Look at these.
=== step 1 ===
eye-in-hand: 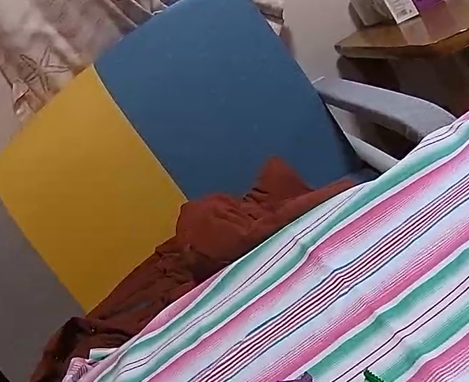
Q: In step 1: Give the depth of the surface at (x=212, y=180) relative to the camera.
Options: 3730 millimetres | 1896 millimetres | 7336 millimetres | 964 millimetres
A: 964 millimetres
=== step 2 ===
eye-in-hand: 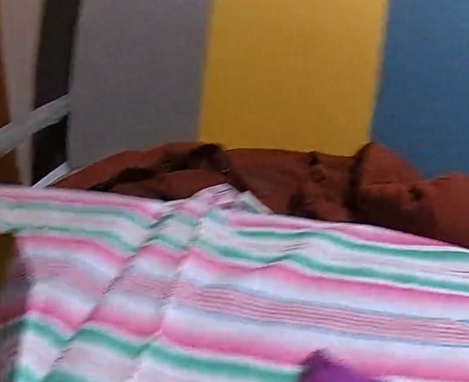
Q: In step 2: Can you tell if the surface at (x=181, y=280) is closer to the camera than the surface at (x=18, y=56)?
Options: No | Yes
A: Yes
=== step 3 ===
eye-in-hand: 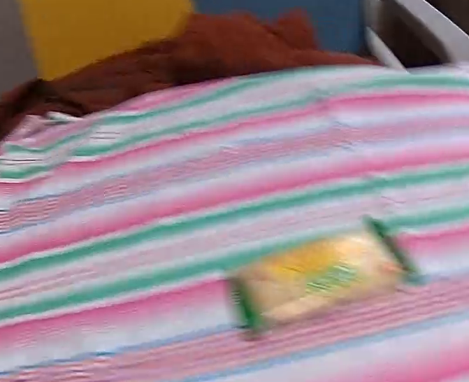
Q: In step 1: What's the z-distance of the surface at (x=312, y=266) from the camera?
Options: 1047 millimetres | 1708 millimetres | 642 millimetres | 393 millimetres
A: 393 millimetres
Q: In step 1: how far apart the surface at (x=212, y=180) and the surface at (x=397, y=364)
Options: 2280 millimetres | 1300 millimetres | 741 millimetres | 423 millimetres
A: 741 millimetres
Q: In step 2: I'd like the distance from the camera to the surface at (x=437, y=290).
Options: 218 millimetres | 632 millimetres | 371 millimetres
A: 371 millimetres
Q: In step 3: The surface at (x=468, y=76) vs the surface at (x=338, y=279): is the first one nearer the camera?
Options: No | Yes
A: No
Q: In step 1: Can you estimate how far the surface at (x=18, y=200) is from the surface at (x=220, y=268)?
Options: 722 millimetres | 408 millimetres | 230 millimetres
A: 722 millimetres
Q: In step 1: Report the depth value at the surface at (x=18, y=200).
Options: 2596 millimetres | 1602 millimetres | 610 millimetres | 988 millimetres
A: 988 millimetres
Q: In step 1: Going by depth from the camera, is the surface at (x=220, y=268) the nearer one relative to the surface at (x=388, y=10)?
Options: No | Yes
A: Yes
